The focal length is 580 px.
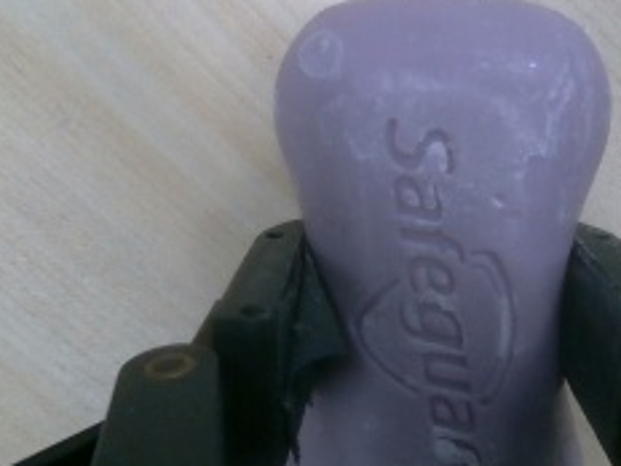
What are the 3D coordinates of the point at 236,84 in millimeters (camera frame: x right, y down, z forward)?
(-14, -30, 119)

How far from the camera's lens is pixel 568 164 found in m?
0.069

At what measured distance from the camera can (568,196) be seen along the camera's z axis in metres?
0.071

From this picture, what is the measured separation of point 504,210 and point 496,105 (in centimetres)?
1.3

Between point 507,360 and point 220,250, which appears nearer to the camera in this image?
point 507,360

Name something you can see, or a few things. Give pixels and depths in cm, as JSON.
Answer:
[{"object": "lilac soap bar", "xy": [442, 129], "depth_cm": 6.7}]

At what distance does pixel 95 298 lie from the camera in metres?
0.128

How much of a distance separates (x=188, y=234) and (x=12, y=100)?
0.142ft

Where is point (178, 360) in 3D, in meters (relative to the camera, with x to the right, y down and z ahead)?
(-0.015, 0.015, 0.069)

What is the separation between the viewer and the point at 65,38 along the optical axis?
0.392 feet

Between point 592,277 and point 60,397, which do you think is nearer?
point 592,277

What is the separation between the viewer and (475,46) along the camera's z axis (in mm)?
67

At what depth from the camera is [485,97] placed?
66 millimetres

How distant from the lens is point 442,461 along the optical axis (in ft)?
0.248

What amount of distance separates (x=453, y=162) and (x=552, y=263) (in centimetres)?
2.1

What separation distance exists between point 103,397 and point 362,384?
3.00 inches

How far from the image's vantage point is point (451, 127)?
0.220ft

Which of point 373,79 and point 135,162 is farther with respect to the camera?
point 135,162
